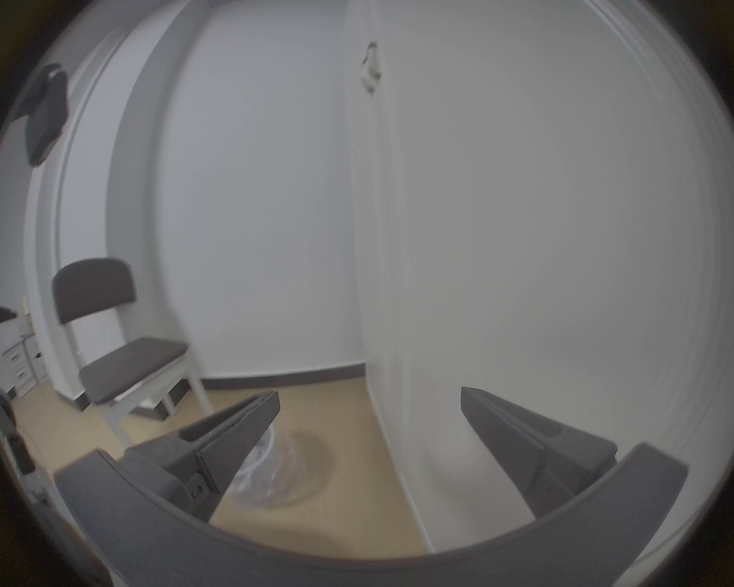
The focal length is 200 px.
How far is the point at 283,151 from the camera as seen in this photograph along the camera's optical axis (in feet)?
2.391

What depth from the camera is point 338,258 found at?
0.885 m

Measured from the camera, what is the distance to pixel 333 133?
2.470 feet

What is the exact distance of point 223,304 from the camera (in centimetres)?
81.8

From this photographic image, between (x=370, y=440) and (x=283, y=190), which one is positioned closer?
(x=370, y=440)

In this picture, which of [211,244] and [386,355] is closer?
[386,355]

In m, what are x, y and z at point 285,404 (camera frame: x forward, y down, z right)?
(0.838, 0.530, -0.400)

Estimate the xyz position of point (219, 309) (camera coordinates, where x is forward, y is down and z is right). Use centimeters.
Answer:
(81.7, 7.2, -72.1)

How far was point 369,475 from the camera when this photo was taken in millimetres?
502

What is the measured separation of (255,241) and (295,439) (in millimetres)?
850

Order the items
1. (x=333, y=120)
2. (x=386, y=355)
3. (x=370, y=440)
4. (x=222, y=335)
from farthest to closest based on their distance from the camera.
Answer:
(x=222, y=335)
(x=333, y=120)
(x=370, y=440)
(x=386, y=355)

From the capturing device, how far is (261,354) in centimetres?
90.5

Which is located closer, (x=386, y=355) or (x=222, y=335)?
(x=386, y=355)

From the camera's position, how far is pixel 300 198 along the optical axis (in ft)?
2.612

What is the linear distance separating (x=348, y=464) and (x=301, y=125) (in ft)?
4.569

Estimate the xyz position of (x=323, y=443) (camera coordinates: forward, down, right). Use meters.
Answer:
(0.632, 0.569, -0.169)

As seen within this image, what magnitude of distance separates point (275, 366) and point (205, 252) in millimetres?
661

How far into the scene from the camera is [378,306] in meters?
0.465

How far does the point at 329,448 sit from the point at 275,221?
3.120 ft

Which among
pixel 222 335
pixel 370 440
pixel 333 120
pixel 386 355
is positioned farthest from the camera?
pixel 222 335

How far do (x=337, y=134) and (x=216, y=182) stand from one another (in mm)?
606

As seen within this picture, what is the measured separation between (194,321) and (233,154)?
0.832 meters

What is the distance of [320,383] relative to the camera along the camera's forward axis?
3.285 ft
